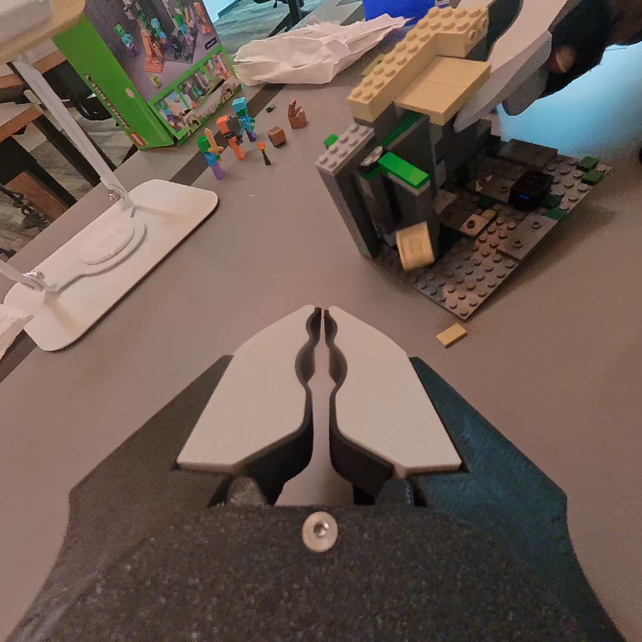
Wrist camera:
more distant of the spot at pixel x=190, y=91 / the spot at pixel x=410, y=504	spot at pixel x=190, y=91
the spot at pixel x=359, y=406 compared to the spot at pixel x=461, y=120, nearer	spot at pixel x=359, y=406
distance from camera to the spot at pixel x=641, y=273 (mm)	168
